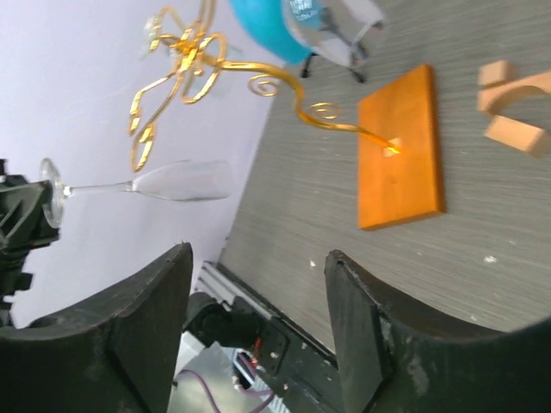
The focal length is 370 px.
Operator: Work out how far the spot at (481,65) is from the spot at (455,200). (in cm)
Robot: 17 centimeters
Operator: depth of the spot at (481,65)
(in cm)
Robot: 46 centimeters
Operator: What is the distance between the spot at (550,110) and the spot at (287,267), measured point to point (cm)?
Robot: 44 centimeters
